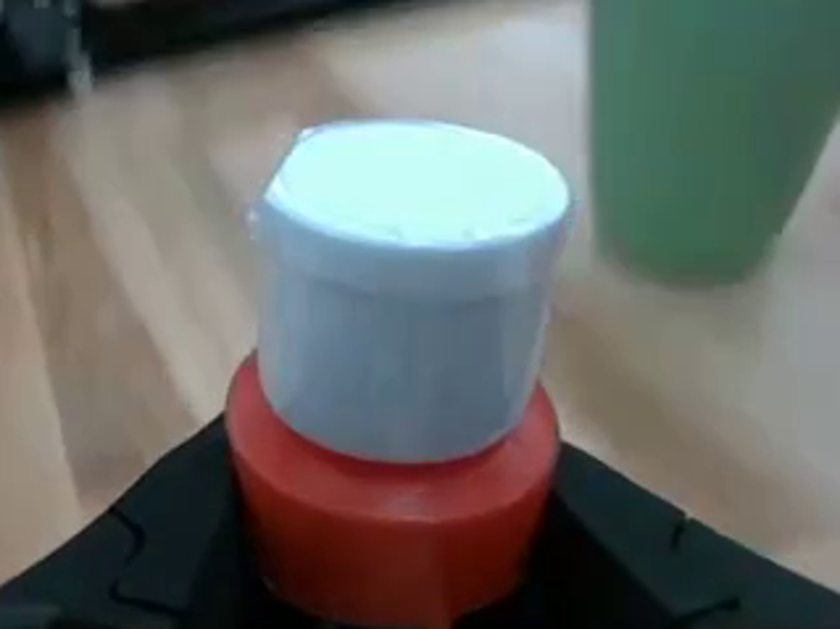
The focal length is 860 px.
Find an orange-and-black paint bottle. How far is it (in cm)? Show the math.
Position in the image: (393, 438)
Edges: (231, 438), (557, 453)
Size in pixels = √((557 - 231)² + (453 - 438)²) = 326 px
Real size ≈ 3.1 cm
Distance from the camera = focal length · real size / size in pixels = 860 · 3.1 / 326 = 8.2 cm
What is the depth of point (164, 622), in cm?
5.9
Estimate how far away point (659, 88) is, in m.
0.236
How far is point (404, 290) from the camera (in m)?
0.069
